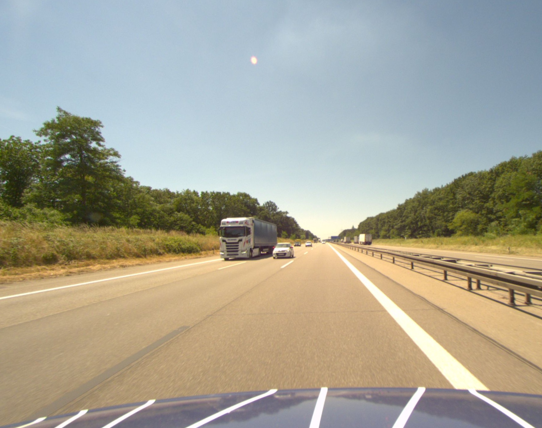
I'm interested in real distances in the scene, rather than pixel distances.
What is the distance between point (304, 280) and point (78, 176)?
33.1m

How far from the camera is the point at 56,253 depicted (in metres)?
19.7

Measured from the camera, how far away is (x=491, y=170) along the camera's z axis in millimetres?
60386

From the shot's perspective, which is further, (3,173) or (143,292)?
(3,173)

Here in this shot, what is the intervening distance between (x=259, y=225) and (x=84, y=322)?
24135 millimetres

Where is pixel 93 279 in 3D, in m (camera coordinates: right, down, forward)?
(-8.69, 3.45, 16.19)

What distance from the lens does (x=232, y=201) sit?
7907cm

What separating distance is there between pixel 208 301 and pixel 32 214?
136ft

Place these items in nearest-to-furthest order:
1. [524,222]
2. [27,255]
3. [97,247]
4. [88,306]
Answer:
[88,306], [27,255], [97,247], [524,222]

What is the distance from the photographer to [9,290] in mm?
13724

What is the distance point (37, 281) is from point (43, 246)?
15.6ft

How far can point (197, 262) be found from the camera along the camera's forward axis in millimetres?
26900

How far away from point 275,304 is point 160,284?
7.02 m

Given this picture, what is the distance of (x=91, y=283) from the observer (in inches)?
574

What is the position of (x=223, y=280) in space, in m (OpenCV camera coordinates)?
(-1.95, 2.97, 12.98)

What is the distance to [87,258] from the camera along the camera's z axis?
21.7 metres

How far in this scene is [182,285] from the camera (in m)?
12.2

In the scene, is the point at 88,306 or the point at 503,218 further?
the point at 503,218

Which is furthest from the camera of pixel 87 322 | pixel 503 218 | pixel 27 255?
pixel 503 218

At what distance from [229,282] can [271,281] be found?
1.78 metres

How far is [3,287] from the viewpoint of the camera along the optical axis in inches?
575

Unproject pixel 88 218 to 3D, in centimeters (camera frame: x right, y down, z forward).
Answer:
(-1856, 81, 3455)

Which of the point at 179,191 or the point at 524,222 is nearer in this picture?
the point at 524,222
